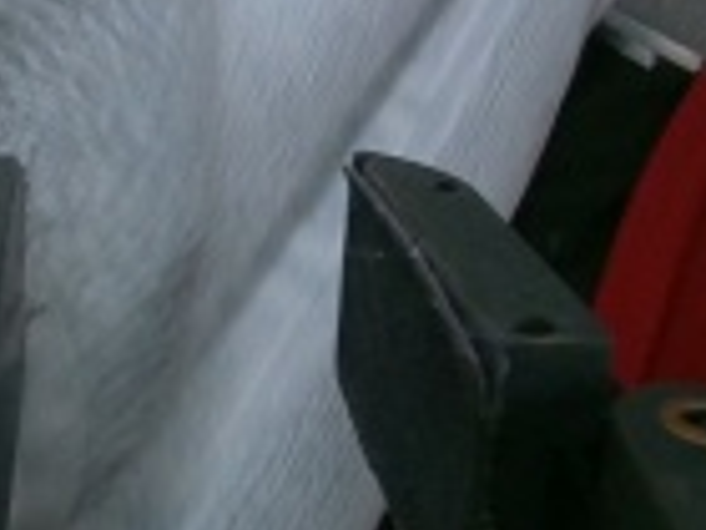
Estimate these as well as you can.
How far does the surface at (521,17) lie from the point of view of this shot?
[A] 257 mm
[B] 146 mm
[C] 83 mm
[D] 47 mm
A
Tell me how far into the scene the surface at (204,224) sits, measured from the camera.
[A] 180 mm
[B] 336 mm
A
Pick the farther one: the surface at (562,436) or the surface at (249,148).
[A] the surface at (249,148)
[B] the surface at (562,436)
A
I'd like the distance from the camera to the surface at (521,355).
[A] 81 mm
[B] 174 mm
A
